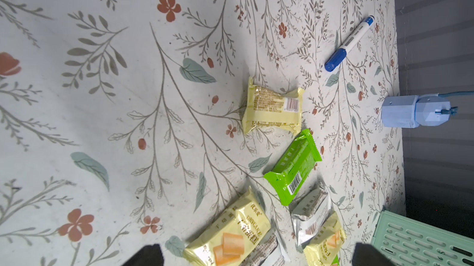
Only counting the approach direction, the pale yellow packet at (274, 109) is forward of the fingertip plane by 5.4 inches.
The distance from the fingertips to the larger yellow packet at (231, 237) is 4.3 inches.
Compared with the jaws, the green packet at (288, 175) is off to the right.
